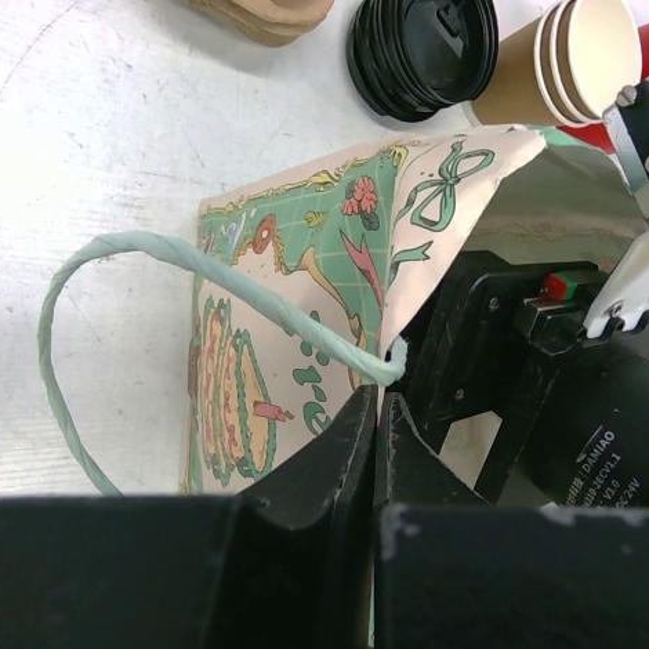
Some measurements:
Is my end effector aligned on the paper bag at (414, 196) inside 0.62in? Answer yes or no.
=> no
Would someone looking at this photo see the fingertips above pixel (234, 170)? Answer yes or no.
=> no
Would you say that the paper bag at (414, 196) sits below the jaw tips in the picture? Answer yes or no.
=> no
